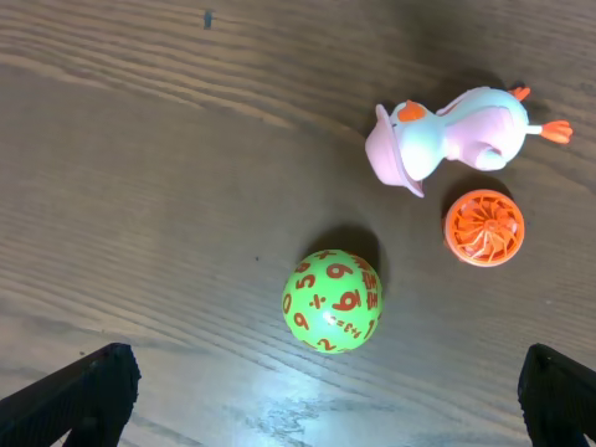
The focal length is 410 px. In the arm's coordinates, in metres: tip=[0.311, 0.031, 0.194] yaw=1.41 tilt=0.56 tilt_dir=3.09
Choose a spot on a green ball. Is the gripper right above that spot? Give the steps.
Green ball: pixel (333, 299)
Spot straight below the gripper: (334, 305)
Gap right in the picture ≈ 0.000 m
Gap up in the picture ≈ 0.003 m
Picture right, in the arm's axes = (cos(yaw), sin(yaw)) = (cos(1.41), sin(1.41)) = (0.160, 0.987)
Picture up, in the arm's axes = (-sin(yaw), cos(yaw)) = (-0.987, 0.160)
Move = gap right · picture right + gap up · picture up = 0.000 · (0.160, 0.987) + 0.003 · (-0.987, 0.160) = (-0.003, 0.000) m
New position = tip + move = (0.311, 0.031) + (-0.003, 0.000) = (0.308, 0.031) m
Length of the move = √((-0.003)² + 0.000²) = 0.003 m
Lined up (within 0.02 m)? 0.003 < 0.02, so yes
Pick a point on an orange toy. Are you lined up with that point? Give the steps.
Orange toy: pixel (484, 221)
Spot straight below the gripper: (334, 305)
Gap right in the picture ≈ 0.099 m
Gap up in the picture ≈ 0.053 m
Picture right, in the arm's axes = (cos(yaw), sin(yaw)) = (cos(1.41), sin(1.41)) = (0.160, 0.987)
Picture up, in the arm's axes = (-sin(yaw), cos(yaw)) = (-0.987, 0.160)
Move = gap right · picture right + gap up · picture up = 0.099 · (0.160, 0.987) + 0.053 · (-0.987, 0.160) = (-0.036, 0.106) m
New position = tip + move = (0.311, 0.031) + (-0.036, 0.106) = (0.275, 0.137) m
Length of the move = √((-0.036)² + 0.106²) = 0.112 m
Lined up (within 0.02 m)? 0.112 ≥ 0.02, so no
